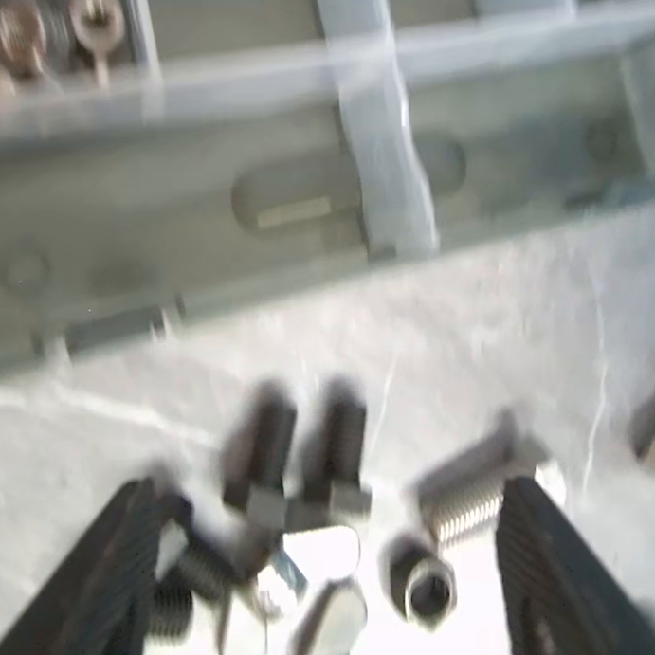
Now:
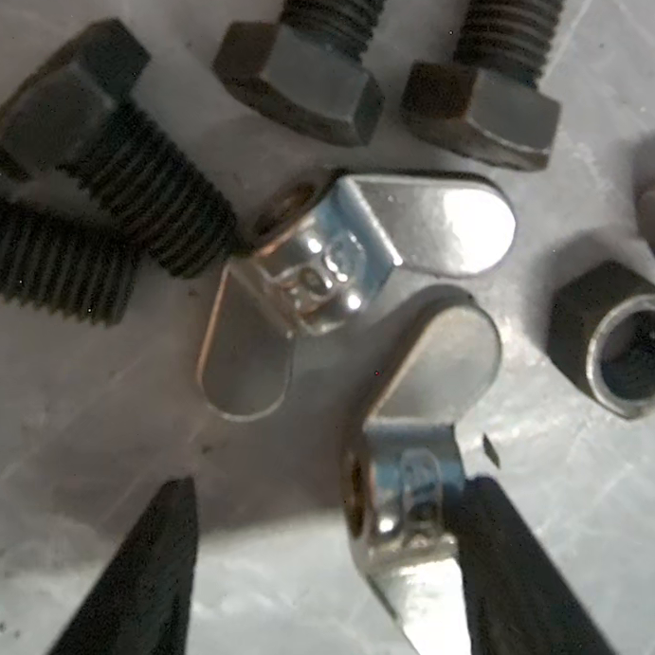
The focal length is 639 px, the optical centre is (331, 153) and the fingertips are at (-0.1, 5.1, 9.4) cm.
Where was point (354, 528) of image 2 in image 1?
out of view
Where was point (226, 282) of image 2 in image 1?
[232, 602]
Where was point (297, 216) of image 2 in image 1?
[262, 565]
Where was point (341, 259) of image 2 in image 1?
[285, 582]
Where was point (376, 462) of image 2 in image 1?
out of view
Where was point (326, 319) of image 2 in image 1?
[281, 613]
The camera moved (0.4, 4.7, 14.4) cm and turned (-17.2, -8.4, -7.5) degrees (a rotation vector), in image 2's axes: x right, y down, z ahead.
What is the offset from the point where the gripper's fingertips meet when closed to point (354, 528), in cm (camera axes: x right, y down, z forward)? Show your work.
Same point in image 1: out of view, so can't triangulate
Estimated depth ~ 10.4 cm
Right of the camera ~ 0.4 cm
Down from the camera ~ 5.7 cm
From the fingertips = (right, down, depth) - fingertips = (0.4, 5.7, 10.4) - (-0.1, 5.1, 9.4) = (0.5, 0.6, 1.0) cm
Is that point where the fingertips would close? maybe
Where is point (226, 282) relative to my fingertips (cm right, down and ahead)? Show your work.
Same point in image 1: (232, 602)
Lens distortion: small, but non-square pixels can throw off triangulation
Estimated depth ~ 9.7 cm
Right of the camera ~ -1.6 cm
Down from the camera ~ 1.8 cm
From the fingertips = (right, down, depth) - fingertips = (-1.6, 1.8, 9.7) - (-0.1, 5.1, 9.4) = (-1.5, -3.3, 0.3) cm
Is that point where the fingertips would close? no
